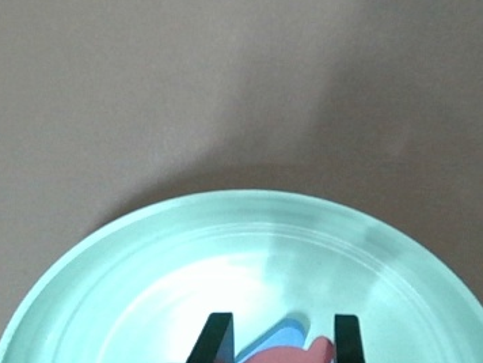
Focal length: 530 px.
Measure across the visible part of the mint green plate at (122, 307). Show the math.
Real size ≈ 15.8 cm
Edges: (19, 307), (478, 302)
Size in the image = √((478 − 19)² + (307 − 302)²) = 459 px
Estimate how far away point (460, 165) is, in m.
0.204
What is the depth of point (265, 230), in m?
0.197
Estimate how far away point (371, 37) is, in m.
0.198
